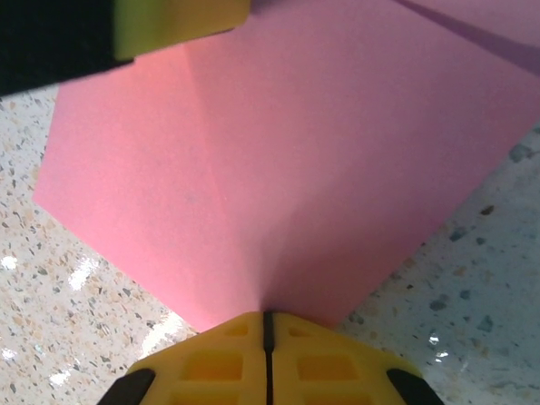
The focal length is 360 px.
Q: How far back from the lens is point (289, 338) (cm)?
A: That's 7.5 cm.
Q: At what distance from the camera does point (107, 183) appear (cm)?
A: Close to 9.9 cm.
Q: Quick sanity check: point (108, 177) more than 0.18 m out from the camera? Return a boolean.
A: False
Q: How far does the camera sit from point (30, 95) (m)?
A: Its depth is about 0.100 m.
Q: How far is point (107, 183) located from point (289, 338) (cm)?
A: About 6.5 cm apart.
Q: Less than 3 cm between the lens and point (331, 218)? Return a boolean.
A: False
